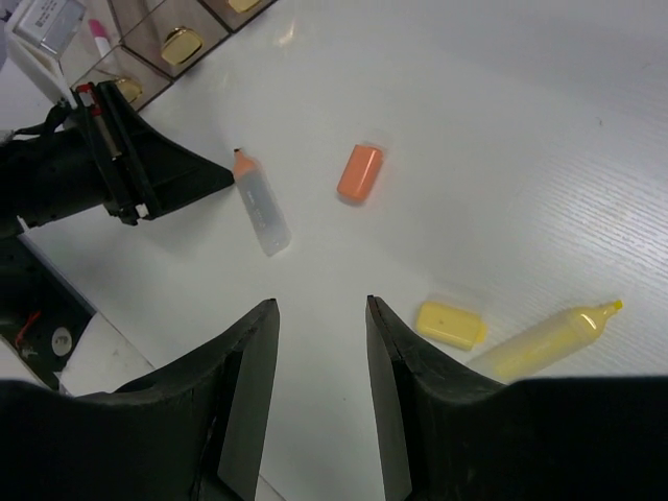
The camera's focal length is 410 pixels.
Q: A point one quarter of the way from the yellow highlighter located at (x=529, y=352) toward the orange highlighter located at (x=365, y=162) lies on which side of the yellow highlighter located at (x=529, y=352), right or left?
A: left
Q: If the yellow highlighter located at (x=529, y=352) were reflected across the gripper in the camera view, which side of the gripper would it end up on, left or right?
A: left
